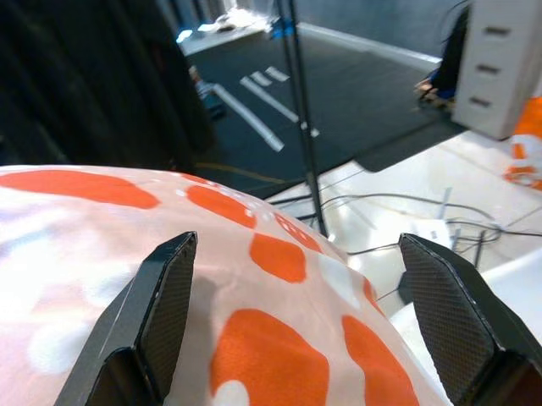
I need to know if the point at (185, 278) is closer than 7 centimeters to the camera. Yes or no?

No

In three-dimensional space, how far apart are the point at (412, 197) and the point at (22, 353) in cm? Digits only.

119.0

how about the point at (412, 197), is it farther than 170 centimeters from the camera
Yes or no?

No

What distance separates the point at (63, 284) from the camera in cm? Digits only.

10.5

How far from the point at (508, 346) is the point at (295, 297) in cm? Digits only.

9.9

How far is the point at (85, 321) to the point at (185, 278) in cm? Digits only.

3.0

what's the gap in depth from the point at (508, 346) to the point at (85, 321)
Report lengths in cm. Digits only.

3.0

between the point at (295, 297) and the point at (22, 353) which is further from camera

point at (295, 297)

